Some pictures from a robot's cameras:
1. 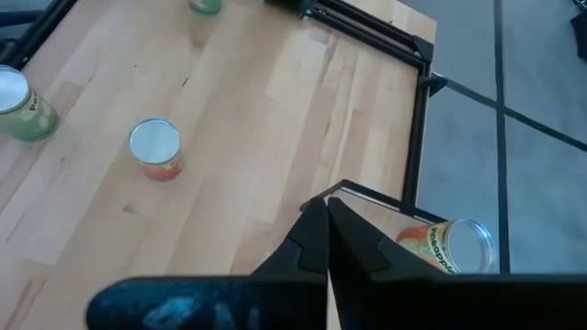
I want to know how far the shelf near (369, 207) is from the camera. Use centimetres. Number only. 42.7
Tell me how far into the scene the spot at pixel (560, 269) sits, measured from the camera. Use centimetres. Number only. 178.3
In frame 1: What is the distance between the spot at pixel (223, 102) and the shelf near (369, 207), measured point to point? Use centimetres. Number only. 33.3
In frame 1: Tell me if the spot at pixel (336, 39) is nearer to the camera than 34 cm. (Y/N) N
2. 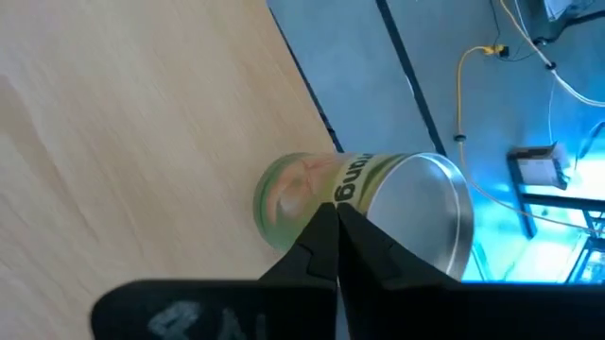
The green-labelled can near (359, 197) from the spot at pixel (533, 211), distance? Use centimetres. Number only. 294.8
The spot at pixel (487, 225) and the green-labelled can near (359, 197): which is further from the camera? spot at pixel (487, 225)
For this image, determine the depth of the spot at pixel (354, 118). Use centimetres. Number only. 148.1
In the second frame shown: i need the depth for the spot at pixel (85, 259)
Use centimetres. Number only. 14.6
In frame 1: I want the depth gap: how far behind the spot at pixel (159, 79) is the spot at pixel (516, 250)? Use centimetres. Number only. 118.7
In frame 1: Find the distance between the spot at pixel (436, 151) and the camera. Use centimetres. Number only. 178.4
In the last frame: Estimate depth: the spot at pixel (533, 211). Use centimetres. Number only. 241.1
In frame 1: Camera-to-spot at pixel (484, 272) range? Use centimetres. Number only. 33.6
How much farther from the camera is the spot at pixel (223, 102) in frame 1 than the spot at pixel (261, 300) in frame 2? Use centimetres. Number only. 53.7
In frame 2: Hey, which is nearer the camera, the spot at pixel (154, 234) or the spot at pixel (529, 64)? spot at pixel (154, 234)
